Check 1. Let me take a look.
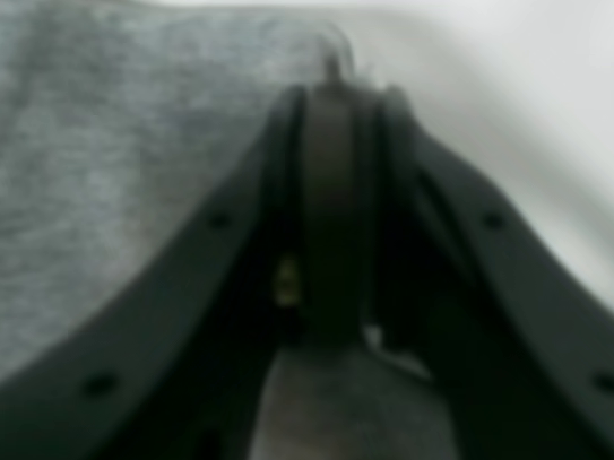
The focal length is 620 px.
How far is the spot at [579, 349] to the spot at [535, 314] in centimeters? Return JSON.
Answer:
{"result_cm": 0.6}
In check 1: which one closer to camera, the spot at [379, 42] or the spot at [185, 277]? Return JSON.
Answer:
{"result": "spot at [185, 277]"}
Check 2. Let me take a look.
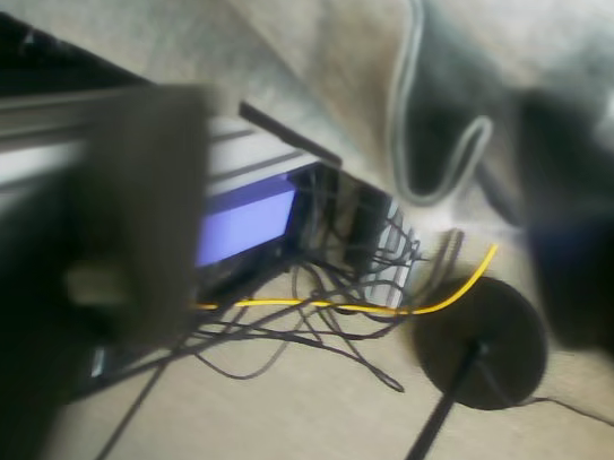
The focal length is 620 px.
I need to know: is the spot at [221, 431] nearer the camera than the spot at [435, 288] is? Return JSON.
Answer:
{"result": false}
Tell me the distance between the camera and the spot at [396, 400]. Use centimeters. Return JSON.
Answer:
{"result_cm": 110.9}
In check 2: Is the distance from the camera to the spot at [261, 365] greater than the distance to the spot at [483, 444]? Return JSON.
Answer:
{"result": true}
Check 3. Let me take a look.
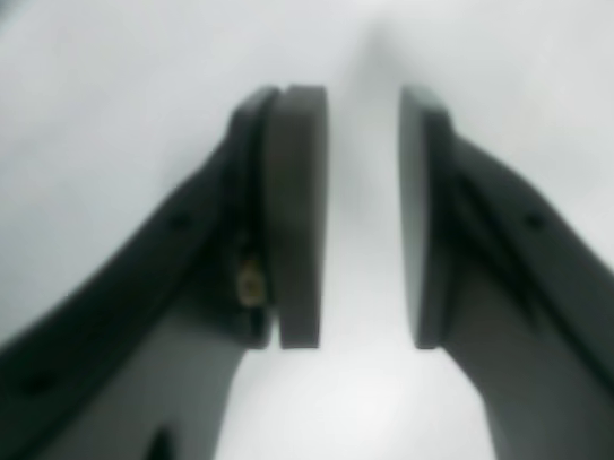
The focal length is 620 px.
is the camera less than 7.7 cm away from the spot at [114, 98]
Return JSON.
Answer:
{"result": false}
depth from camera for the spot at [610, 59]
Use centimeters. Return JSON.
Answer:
{"result_cm": 15.1}
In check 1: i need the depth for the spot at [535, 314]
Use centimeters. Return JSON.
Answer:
{"result_cm": 6.7}
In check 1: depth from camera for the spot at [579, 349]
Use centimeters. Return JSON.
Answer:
{"result_cm": 6.2}
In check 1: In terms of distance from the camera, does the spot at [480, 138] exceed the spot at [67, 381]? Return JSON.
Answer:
{"result": true}
